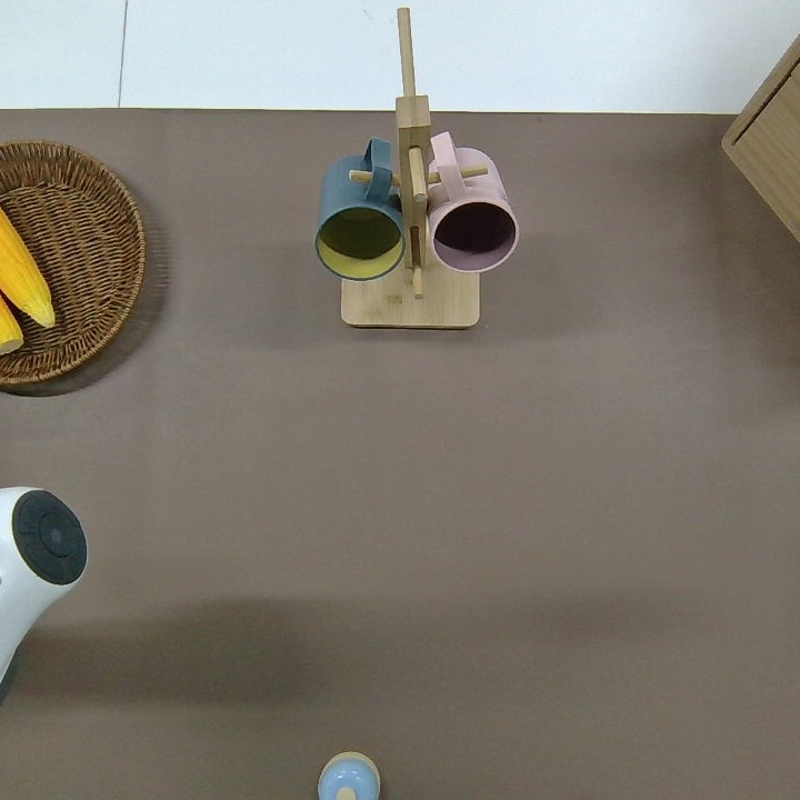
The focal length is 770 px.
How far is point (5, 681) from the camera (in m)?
0.498
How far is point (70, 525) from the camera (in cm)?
53.8
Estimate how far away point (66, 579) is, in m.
0.518
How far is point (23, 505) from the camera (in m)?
0.507
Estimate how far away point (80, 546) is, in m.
0.539
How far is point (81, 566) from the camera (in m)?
0.535
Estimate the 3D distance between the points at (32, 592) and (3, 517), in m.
0.052
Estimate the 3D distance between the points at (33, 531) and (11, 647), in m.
0.074
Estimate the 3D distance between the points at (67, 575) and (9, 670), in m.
0.068
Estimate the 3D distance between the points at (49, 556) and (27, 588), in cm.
2.4
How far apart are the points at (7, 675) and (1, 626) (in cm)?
4.0
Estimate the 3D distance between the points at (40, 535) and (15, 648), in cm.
7.4
